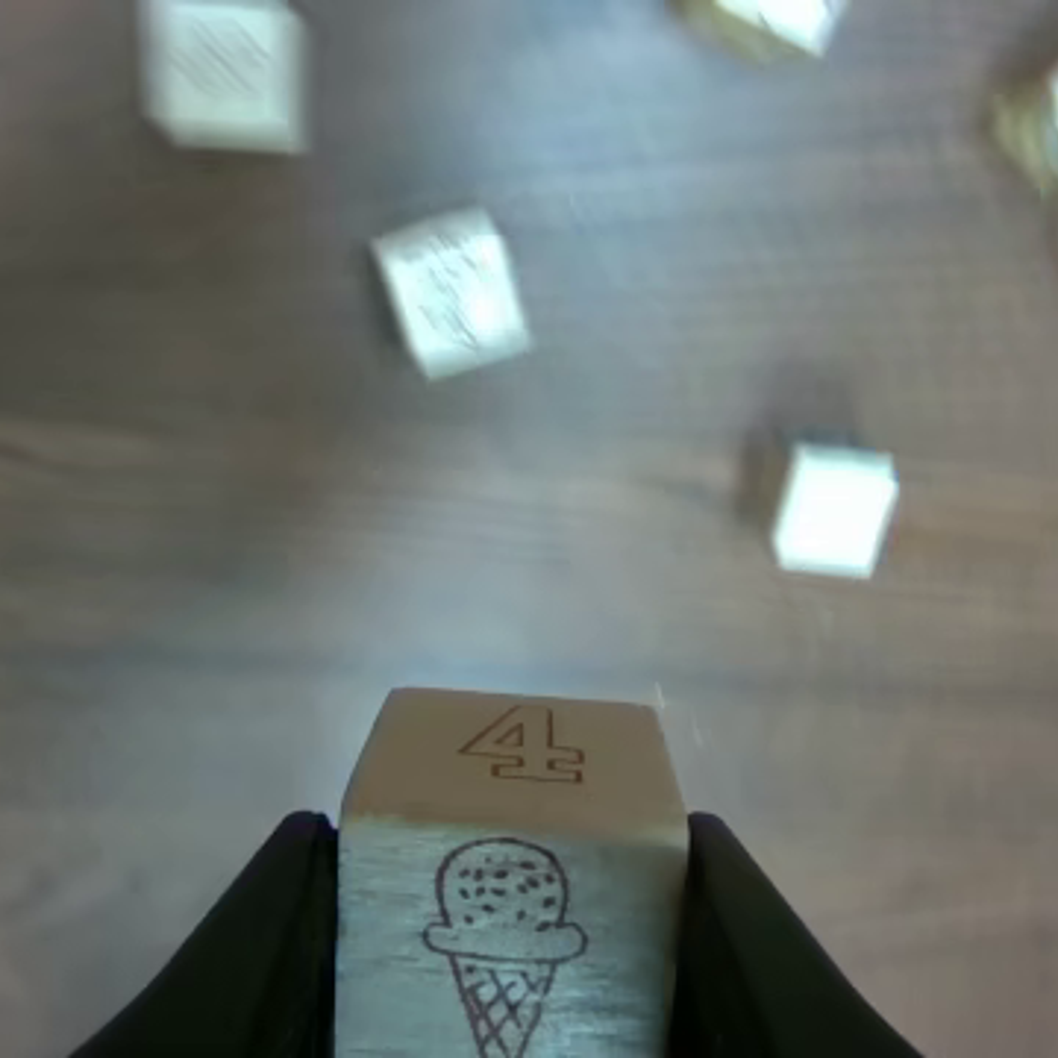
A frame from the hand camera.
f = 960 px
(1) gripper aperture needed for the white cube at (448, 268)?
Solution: About 3.0 cm.
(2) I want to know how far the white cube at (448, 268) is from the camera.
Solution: About 23.5 cm.
